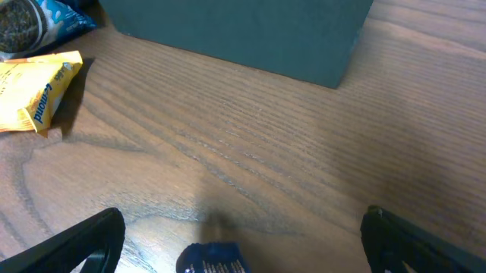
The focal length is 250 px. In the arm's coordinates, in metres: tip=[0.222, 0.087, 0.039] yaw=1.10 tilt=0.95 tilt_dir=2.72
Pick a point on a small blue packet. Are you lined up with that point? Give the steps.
Small blue packet: pixel (213, 257)
Spot straight below the gripper: (246, 241)
Offset right in the picture: about -0.014 m
Offset up in the picture: about -0.009 m
Picture right, in the arm's axes = (cos(yaw), sin(yaw)) = (cos(1.10), sin(1.10)) = (0.454, 0.891)
Picture up, in the arm's axes = (-sin(yaw), cos(yaw)) = (-0.891, 0.454)
Move = offset right * picture right + offset up * picture up = -0.014 * (0.454, 0.891) + (-0.009) * (-0.891, 0.454) = (0.002, -0.017) m
Goal = tip + move = (0.222, 0.087) + (0.002, -0.017) = (0.224, 0.070) m
Length of the move = sqrt(0.002^2 + (-0.017)^2) = 0.017 m
Lined up (within 0.02 m)? 0.017 < 0.02, so yes
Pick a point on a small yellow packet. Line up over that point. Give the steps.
Small yellow packet: pixel (36, 76)
Spot straight below the gripper: (246, 241)
Offset right in the picture: about -0.150 m
Offset up in the picture: about 0.105 m
Picture right, in the arm's axes = (cos(yaw), sin(yaw)) = (cos(1.10), sin(1.10)) = (0.454, 0.891)
Picture up, in the arm's axes = (-sin(yaw), cos(yaw)) = (-0.891, 0.454)
Move = offset right * picture right + offset up * picture up = -0.150 * (0.454, 0.891) + 0.105 * (-0.891, 0.454) = (-0.162, -0.086) m
Goal = tip + move = (0.222, 0.087) + (-0.162, -0.086) = (0.060, 0.001) m
Length of the move = sqrt((-0.162)^2 + (-0.086)^2) = 0.183 m
Already lined up (within 0.02 m)? 0.183 >= 0.02, so no
